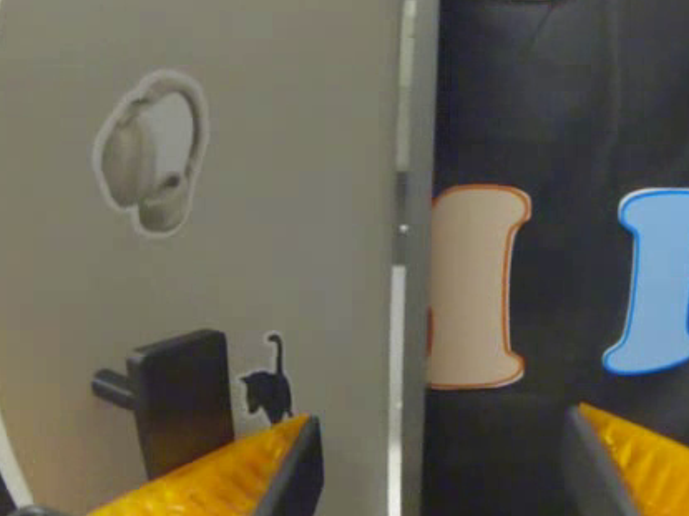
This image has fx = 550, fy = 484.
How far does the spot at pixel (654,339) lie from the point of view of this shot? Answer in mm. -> Approx. 670mm
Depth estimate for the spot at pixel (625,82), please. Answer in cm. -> Approx. 60.3cm
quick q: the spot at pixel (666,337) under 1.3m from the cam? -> Yes
